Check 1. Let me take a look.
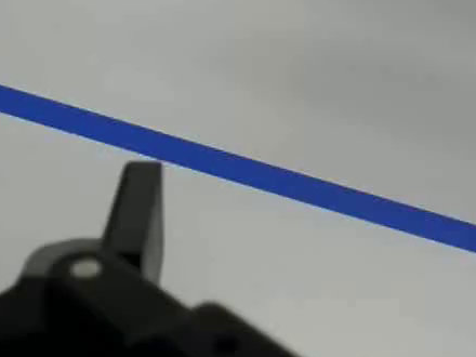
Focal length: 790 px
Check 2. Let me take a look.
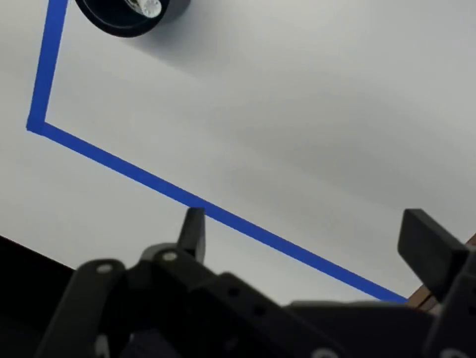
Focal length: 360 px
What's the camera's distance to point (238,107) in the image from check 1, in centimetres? 53.3cm.
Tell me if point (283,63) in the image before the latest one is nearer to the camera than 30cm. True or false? False.
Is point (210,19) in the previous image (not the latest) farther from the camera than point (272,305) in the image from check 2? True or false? True.
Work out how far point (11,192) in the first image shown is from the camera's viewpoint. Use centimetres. 61.4cm.
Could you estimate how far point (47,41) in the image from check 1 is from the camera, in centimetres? 53.1cm.
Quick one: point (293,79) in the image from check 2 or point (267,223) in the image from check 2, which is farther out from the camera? Point (267,223) in the image from check 2.
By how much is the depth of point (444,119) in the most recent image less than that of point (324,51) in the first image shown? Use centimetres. 7.0cm.
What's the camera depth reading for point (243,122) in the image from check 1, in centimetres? 54.0cm.
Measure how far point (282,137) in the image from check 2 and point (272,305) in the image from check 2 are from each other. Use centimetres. 39.7cm.
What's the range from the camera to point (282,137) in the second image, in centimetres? 47.2cm.
